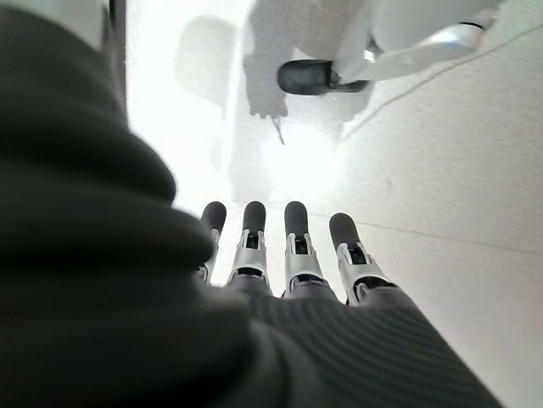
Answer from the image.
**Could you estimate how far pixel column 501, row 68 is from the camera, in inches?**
Close to 18 inches.

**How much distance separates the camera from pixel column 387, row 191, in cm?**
Close to 54 centimeters.

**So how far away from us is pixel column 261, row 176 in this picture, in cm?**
Approximately 56 centimeters.

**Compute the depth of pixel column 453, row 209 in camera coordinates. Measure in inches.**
The depth is 21 inches.

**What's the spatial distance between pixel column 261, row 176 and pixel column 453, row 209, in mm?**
About 413 millimeters apart.

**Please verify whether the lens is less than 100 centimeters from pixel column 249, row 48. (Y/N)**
Y

